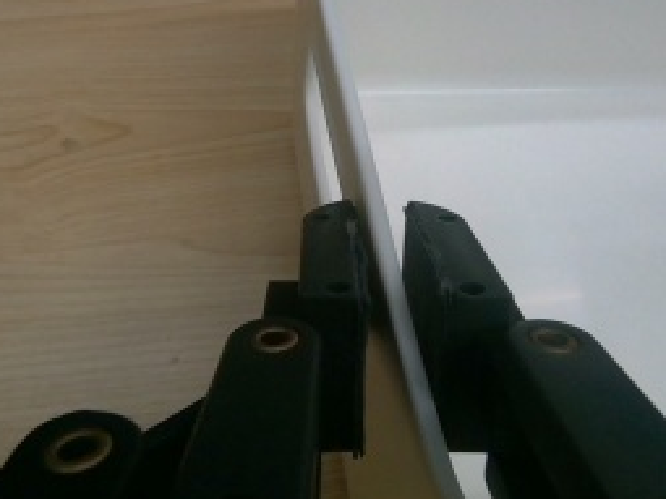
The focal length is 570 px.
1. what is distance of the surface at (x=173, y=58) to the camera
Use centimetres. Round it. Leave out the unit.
23
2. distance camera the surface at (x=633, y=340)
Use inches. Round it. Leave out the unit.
7
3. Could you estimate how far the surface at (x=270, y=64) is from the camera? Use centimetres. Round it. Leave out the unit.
23
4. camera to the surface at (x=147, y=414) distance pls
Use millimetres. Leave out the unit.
159
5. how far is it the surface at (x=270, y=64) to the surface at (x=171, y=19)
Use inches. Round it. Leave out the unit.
2
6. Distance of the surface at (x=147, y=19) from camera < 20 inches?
Yes.
